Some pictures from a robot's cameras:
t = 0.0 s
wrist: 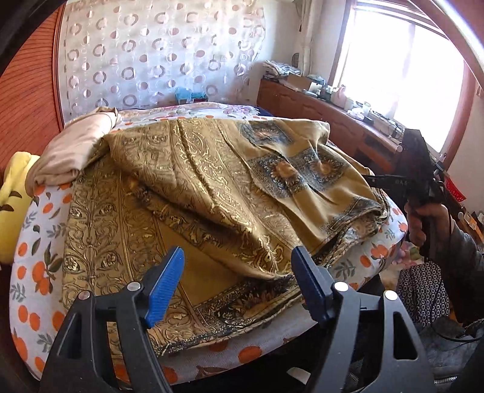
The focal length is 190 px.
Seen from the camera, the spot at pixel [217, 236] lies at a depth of 18.2 centimetres.
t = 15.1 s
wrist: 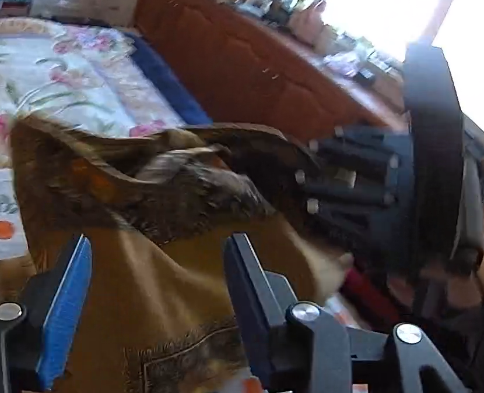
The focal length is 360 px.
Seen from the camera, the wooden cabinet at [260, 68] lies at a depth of 147.5 centimetres.
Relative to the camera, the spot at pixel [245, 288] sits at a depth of 9.7 centimetres.
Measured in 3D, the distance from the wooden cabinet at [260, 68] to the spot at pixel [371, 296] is 105.3 centimetres.
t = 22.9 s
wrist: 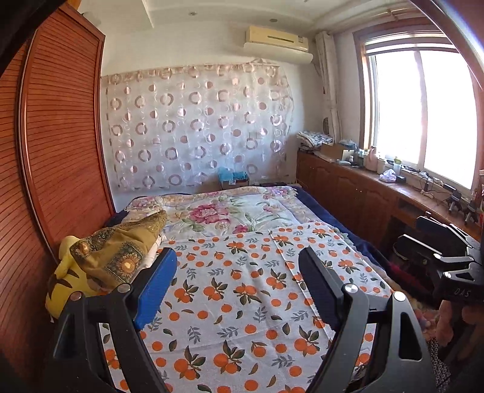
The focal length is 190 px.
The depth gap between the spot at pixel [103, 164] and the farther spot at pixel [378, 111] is 33.5 centimetres.
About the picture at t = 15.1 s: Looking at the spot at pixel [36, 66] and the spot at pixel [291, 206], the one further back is the spot at pixel [36, 66].
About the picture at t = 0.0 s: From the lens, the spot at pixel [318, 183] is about 28.0 centimetres away.
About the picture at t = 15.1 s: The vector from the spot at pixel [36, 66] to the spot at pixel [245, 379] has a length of 100.1 centimetres.
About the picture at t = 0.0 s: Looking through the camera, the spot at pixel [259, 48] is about 161.7 centimetres away.
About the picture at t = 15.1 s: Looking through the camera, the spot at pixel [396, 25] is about 148.1 centimetres away.
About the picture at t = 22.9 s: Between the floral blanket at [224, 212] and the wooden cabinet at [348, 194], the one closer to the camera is the floral blanket.
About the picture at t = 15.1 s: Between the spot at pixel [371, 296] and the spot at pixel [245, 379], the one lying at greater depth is the spot at pixel [371, 296].
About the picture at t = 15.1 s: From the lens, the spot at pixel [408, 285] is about 21.9 centimetres away.
